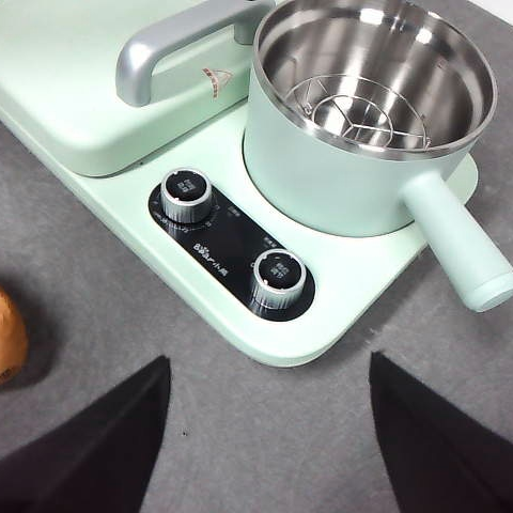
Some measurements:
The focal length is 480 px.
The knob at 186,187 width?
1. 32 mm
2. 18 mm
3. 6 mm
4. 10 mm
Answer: 1.
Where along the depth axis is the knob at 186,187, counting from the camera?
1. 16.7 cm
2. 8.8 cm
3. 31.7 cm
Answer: 3.
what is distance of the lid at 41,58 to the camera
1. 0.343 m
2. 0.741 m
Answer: 1.
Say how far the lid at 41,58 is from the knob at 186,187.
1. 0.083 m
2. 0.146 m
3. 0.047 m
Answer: 2.
